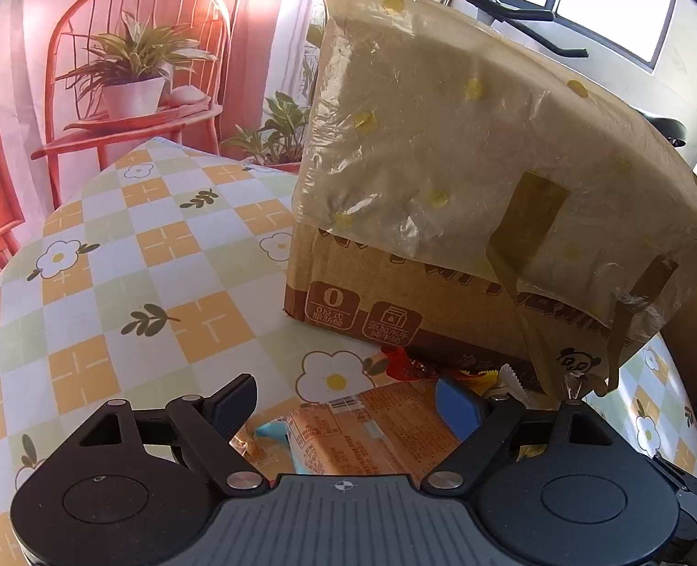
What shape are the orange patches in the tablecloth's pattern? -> They are square.
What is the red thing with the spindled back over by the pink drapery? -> It is a chair.
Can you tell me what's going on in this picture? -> A black gripper is near an orange-brown package on a checked, flower-print tablecloth, with a cardboard box partly covered by a plastic bag behind it and a potted plant on a red chair in the background.
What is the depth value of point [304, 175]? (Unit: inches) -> 7.0in.
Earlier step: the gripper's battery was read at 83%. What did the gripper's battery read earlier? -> 83%
